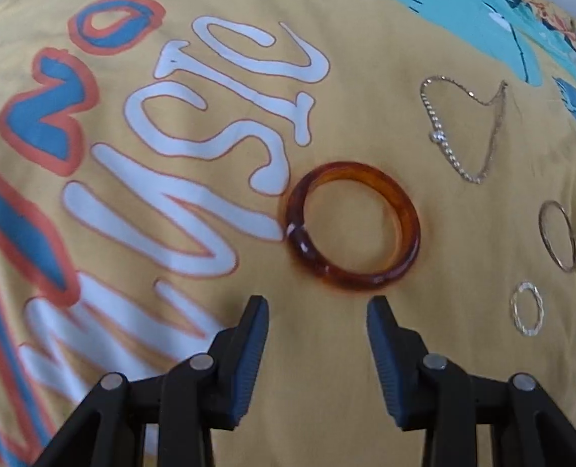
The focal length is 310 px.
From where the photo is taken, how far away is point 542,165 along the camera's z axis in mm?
216

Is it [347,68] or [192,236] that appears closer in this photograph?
[192,236]

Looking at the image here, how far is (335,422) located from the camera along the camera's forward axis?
0.126m

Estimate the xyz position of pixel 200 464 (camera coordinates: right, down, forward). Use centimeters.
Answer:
(-1.8, 4.5, 4.6)

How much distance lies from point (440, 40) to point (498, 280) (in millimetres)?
243

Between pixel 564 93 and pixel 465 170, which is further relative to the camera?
pixel 564 93

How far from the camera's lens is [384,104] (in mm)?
199

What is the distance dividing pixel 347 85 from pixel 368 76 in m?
0.025

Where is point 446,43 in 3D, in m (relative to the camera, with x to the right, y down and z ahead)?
(0.159, -0.196, 0.243)

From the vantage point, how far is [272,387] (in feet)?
0.415

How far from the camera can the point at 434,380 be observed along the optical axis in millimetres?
67

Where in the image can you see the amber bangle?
(353, 225)

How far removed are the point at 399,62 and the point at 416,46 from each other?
0.040m

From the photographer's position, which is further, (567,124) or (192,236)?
(567,124)

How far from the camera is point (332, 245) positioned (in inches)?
6.26

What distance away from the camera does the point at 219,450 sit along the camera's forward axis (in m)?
0.110

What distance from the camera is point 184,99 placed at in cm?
16.5

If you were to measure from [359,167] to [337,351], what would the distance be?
4.00 inches
